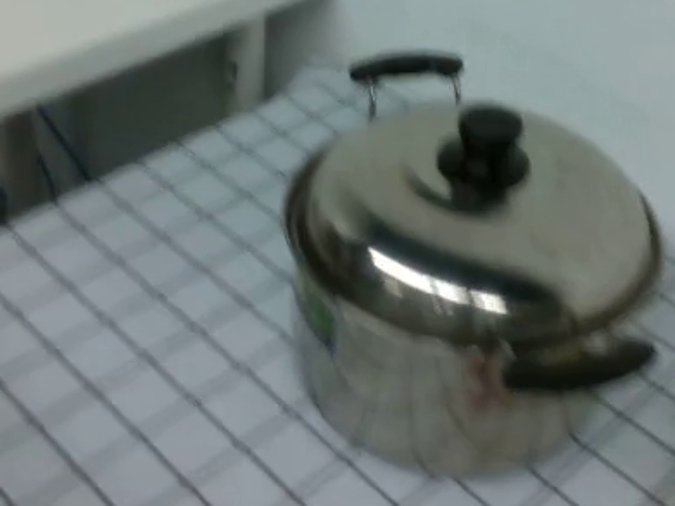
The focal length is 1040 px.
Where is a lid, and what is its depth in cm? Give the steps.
Location: (466, 223)
Edges: (296, 222), (651, 222)
Apparent size = 651 - 296 = 355 px
Real size ≈ 21.1 cm
Depth = focal length · real size / apparent size = 1040 · 21.1 / 355 = 61.8 cm
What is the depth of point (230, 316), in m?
0.702
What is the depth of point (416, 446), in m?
0.611
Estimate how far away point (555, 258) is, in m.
0.568
